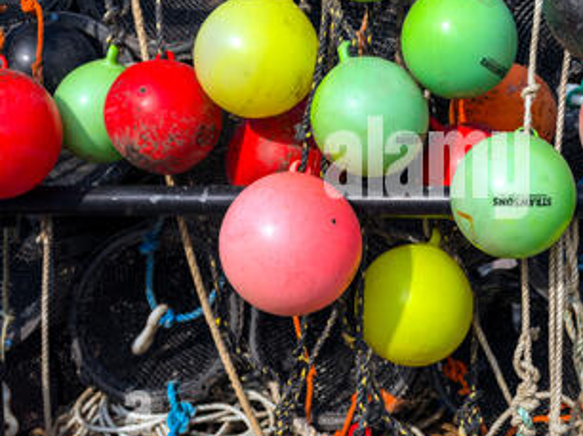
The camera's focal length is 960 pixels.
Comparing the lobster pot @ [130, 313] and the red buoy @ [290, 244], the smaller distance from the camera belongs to the red buoy.
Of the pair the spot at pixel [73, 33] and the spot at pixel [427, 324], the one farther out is the spot at pixel [73, 33].
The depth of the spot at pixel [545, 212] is 1.35 metres.
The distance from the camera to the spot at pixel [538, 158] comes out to 1.35 metres.
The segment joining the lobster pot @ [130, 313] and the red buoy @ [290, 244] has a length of 0.77 metres.
